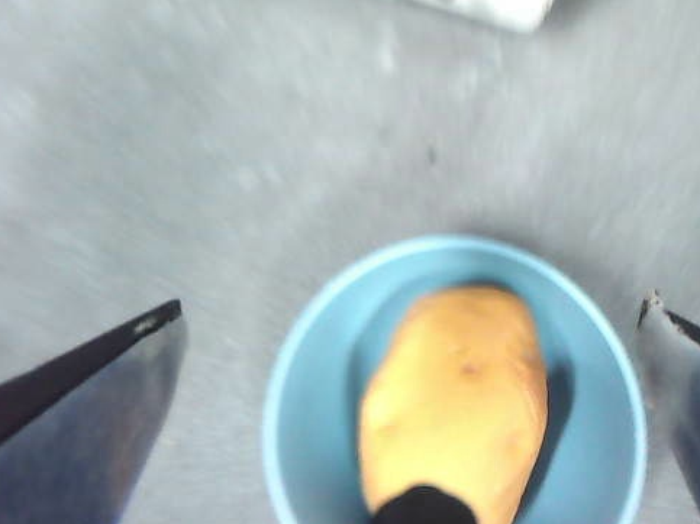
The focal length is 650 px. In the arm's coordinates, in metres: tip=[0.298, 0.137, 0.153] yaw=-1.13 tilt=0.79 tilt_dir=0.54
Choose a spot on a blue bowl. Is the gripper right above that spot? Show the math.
Blue bowl: pixel (586, 482)
Spot straight below the gripper: (437, 377)
Gap right in the image ≈ 0.049 m
Gap up in the image ≈ -0.031 m
Image right, in the arm's axes = (cos(yaw), sin(yaw)) = (cos(-1.13), sin(-1.13)) = (0.427, -0.904)
Image up, in the arm's axes = (-sin(yaw), cos(yaw)) = (0.904, 0.427)
Move = gap right * image right + gap up * image up = 0.049 * (0.427, -0.904) + (-0.031) * (0.904, 0.427) = (-0.007, -0.058) m
Target = tip + move = (0.298, 0.137) + (-0.007, -0.058) = (0.291, 0.079) m
Distance to move = sqrt((-0.007)^2 + (-0.058)^2) = 0.058 m
Lined up (within 0.02 m)? 0.058 >= 0.02, so no
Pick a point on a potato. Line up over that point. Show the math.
Potato: pixel (454, 400)
Spot straight below the gripper: (437, 377)
Gap right in the image ≈ 0.006 m
Gap up in the image ≈ -0.007 m
Image right, in the arm's axes = (cos(yaw), sin(yaw)) = (cos(-1.13), sin(-1.13)) = (0.427, -0.904)
Image up, in the arm's axes = (-sin(yaw), cos(yaw)) = (0.904, 0.427)
Move = gap right * image right + gap up * image up = 0.006 * (0.427, -0.904) + (-0.007) * (0.904, 0.427) = (-0.004, -0.008) m
Target = tip + move = (0.298, 0.137) + (-0.004, -0.008) = (0.294, 0.129) m
Distance to move = sqrt((-0.004)^2 + (-0.008)^2) = 0.009 m
Already lined up (within 0.02 m)? 0.009 < 0.02, so yes
